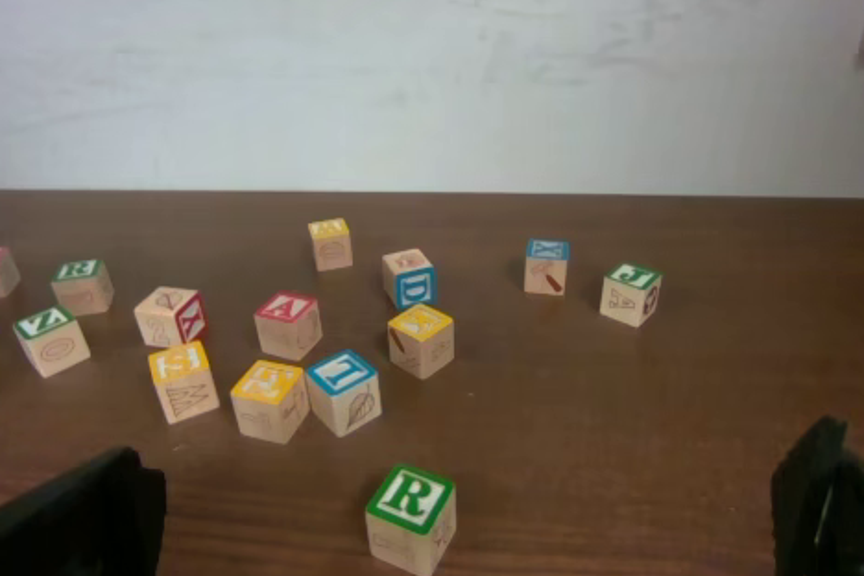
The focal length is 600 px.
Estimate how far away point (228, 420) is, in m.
0.346
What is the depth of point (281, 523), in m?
0.285
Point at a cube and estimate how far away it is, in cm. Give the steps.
Pixel: (410, 516)
Edge pixels: (391, 564), (431, 473)
Size in the image = sqrt((431 - 391)^2 + (564 - 473)^2) = 99 px
Actual size: about 4.3 cm
Depth = focal length * actual size / size in the image = 600 * 4.3 / 99 = 26.1 cm
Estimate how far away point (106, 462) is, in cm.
8.2
